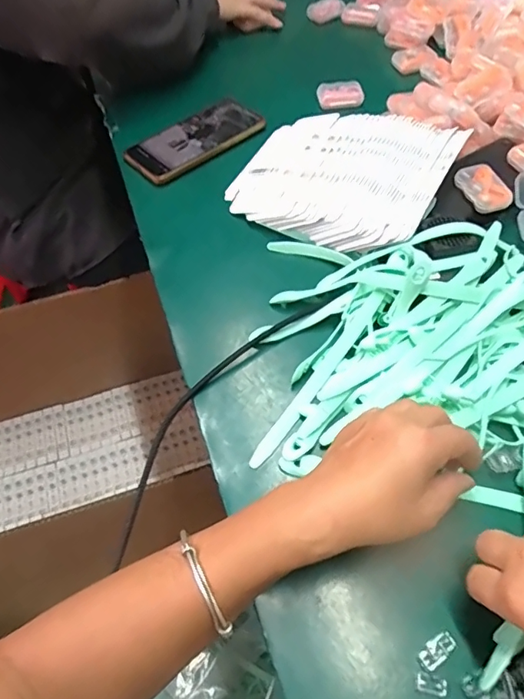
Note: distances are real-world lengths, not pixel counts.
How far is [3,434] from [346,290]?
33.38 inches

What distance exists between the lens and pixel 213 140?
1.935 ft

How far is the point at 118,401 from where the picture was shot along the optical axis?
1034 millimetres

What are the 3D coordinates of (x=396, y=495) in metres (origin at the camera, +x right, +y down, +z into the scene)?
(0.076, 0.083, 0.286)

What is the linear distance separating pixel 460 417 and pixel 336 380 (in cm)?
9.7

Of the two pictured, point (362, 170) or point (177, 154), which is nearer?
point (362, 170)

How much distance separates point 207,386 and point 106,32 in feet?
1.382

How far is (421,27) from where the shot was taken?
67.9 centimetres

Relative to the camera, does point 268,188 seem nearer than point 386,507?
No

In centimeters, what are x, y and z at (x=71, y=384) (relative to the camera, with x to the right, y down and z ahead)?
(-38.1, 7.0, 100.7)

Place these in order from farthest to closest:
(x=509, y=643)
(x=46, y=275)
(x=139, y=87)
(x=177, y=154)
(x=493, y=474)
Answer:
(x=46, y=275) > (x=139, y=87) > (x=177, y=154) > (x=493, y=474) > (x=509, y=643)

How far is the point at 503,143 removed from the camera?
1.820 ft

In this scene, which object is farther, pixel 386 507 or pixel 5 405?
pixel 5 405

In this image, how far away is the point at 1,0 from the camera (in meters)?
0.593

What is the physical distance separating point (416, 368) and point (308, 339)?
0.094 meters

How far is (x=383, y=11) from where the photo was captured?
0.718m

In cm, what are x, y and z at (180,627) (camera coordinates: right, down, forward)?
(-4.4, 15.0, 27.2)

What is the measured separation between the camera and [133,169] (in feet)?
1.844

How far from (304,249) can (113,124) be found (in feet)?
1.039

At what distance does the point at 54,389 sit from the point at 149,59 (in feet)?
2.100

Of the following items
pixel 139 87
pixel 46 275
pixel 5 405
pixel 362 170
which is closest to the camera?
pixel 362 170

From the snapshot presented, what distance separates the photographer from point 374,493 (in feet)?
0.940

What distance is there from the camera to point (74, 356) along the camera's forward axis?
3.094 ft
